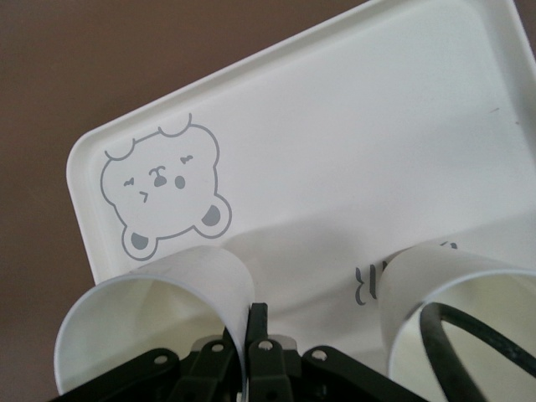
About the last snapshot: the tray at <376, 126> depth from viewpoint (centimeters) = 19.8
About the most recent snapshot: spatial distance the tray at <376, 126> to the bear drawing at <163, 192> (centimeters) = 15.5
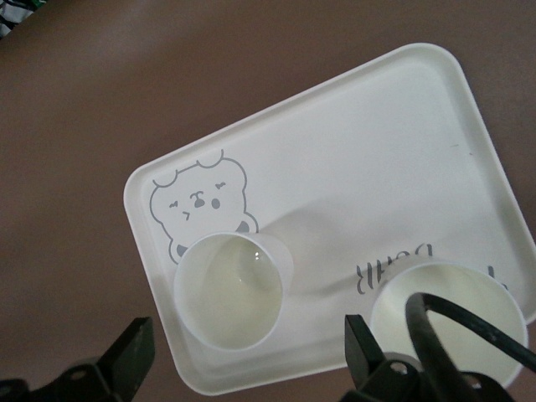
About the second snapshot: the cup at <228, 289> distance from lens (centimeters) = 28.1
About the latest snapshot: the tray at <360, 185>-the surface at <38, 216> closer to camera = tray at <360, 185>
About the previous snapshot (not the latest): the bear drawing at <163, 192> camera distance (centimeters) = 23.9
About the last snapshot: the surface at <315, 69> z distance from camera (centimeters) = 27.2
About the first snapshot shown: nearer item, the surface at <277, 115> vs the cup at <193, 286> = cup at <193, 286>
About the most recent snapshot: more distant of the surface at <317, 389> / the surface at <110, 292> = surface at <110, 292>
